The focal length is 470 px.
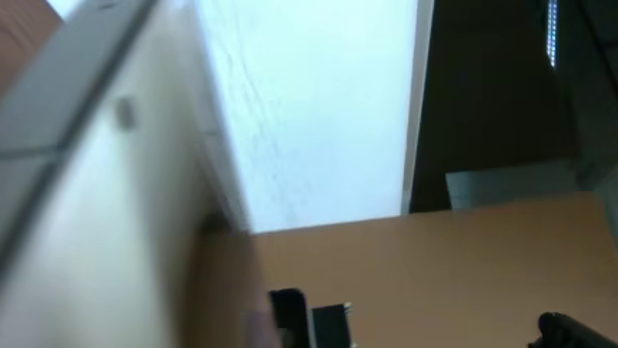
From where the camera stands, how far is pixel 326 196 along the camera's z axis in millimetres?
894

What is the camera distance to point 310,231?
0.998m

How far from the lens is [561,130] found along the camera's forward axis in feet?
3.410

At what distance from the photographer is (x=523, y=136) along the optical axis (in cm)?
104.2

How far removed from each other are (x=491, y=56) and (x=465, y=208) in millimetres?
456

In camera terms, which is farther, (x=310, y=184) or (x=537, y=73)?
(x=537, y=73)

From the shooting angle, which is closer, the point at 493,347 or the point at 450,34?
the point at 493,347

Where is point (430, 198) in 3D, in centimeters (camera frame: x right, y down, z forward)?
(26.7, 5.4, 100.4)

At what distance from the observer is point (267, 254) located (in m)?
0.999

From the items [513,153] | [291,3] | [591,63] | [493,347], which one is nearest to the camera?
[291,3]

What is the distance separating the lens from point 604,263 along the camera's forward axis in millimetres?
828

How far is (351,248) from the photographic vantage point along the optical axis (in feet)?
3.138

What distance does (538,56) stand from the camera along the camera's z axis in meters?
1.128

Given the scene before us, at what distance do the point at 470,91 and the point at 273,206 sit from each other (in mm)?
572

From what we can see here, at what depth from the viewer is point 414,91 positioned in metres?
0.630

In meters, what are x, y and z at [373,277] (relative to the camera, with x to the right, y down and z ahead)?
(0.129, 0.206, 0.919)

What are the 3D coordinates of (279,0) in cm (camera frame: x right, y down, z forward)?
(-3.0, -17.8, 47.7)

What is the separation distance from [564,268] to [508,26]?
2.198ft

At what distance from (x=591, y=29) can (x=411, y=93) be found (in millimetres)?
2152

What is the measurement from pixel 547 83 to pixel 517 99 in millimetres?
88

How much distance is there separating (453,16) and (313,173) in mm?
715

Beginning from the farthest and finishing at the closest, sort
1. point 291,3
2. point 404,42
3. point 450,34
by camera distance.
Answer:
point 450,34
point 404,42
point 291,3

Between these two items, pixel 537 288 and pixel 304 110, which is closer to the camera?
pixel 304 110
